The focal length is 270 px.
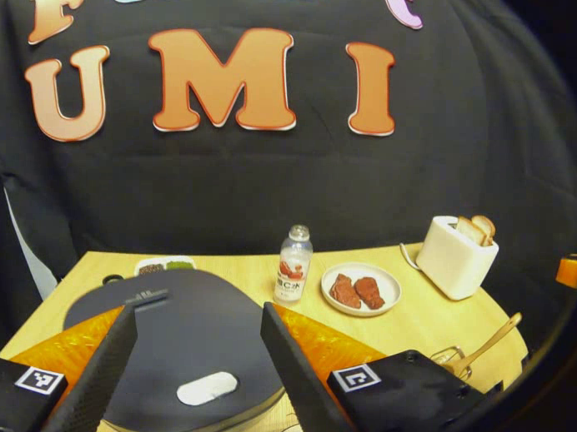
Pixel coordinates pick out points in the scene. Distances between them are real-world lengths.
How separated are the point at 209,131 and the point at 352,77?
42.8 cm

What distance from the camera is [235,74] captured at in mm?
555

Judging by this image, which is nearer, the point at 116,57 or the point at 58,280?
the point at 116,57

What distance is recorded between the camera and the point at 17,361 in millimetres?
47

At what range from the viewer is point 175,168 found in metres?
0.638

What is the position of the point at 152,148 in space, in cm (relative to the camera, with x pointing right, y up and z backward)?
(-34.3, 20.2, -60.0)

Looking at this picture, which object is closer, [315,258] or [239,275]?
[239,275]

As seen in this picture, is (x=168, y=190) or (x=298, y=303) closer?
(x=298, y=303)

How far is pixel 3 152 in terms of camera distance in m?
0.474

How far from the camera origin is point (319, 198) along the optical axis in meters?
0.753

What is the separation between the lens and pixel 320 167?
28.15 inches

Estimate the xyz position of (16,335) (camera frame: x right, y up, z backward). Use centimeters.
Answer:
(-51.5, -31.0, -27.5)

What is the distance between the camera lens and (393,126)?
707mm

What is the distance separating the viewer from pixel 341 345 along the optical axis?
11.0 cm

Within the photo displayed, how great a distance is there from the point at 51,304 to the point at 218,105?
0.702 m

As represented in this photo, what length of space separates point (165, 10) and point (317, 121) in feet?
1.719

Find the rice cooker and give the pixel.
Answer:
(180, 350)

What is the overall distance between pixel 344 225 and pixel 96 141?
0.778 metres
